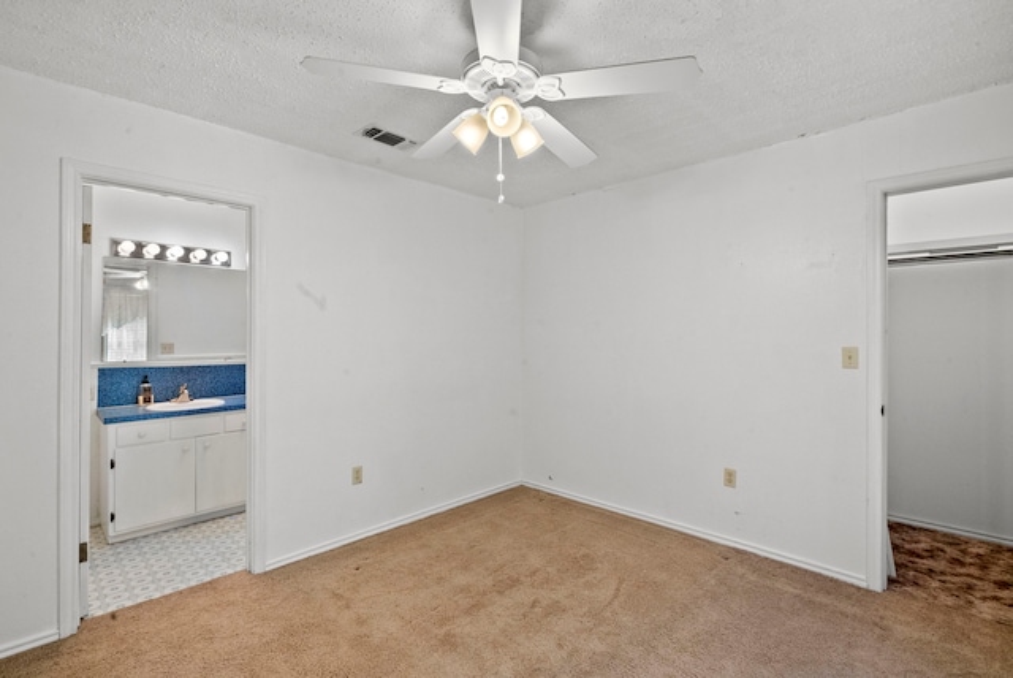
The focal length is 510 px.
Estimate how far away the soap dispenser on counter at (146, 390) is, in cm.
362.1
